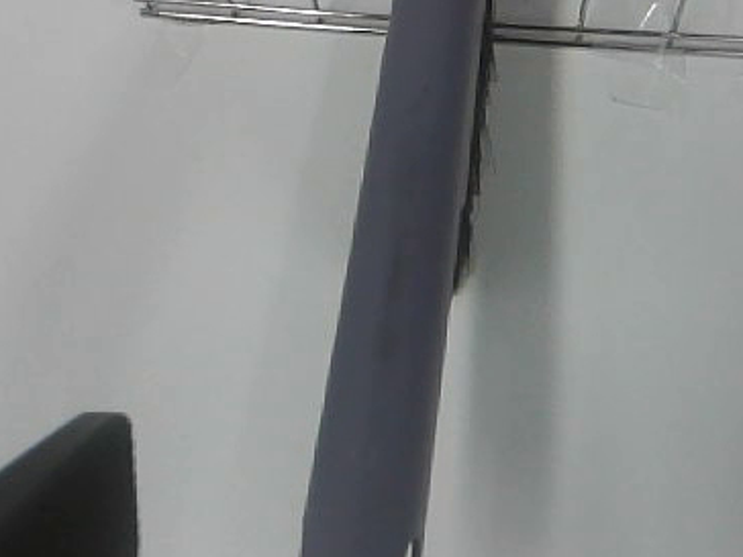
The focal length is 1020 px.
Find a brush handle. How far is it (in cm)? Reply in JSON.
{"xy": [368, 488], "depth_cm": 23.3}
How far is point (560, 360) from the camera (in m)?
0.385
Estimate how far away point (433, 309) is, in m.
0.257
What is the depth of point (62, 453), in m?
0.103
